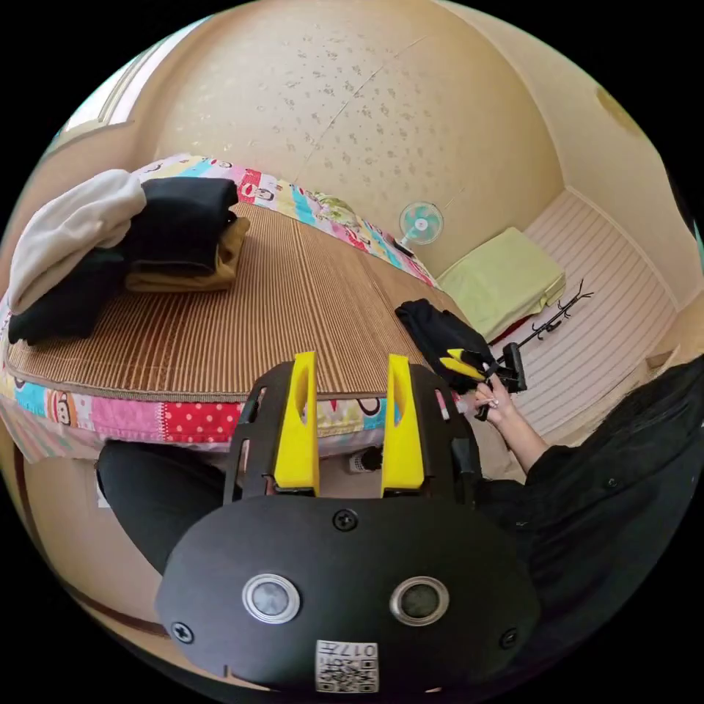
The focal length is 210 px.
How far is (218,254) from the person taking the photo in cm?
37.8

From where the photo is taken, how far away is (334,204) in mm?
1283

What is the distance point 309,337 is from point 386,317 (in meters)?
0.383

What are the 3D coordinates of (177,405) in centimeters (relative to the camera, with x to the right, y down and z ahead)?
(-26.6, 7.0, 23.9)

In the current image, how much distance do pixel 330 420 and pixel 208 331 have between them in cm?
29.2

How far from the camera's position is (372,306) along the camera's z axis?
2.496 feet

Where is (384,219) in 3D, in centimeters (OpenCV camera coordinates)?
(28.2, -131.9, 169.3)

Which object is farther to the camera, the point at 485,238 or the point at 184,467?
the point at 485,238

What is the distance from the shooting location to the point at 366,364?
540 mm

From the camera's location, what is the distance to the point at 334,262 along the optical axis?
80.3 cm

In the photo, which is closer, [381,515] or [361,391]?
[381,515]

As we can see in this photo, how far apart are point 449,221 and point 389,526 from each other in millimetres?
2582

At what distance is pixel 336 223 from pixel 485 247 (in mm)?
2103

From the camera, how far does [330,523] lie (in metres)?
0.045

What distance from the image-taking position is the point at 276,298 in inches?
19.39

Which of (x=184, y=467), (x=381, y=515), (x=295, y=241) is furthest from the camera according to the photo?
(x=295, y=241)

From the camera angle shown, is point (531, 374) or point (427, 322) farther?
point (531, 374)

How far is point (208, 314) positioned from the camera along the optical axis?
35.4 centimetres

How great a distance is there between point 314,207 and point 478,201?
1.855 metres

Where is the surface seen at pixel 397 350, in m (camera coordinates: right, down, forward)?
(0.139, -0.030, 0.675)

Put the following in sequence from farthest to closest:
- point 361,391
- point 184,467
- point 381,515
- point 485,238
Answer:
1. point 485,238
2. point 361,391
3. point 184,467
4. point 381,515

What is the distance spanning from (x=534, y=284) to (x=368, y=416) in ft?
8.519

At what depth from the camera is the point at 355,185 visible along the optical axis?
53.73 inches
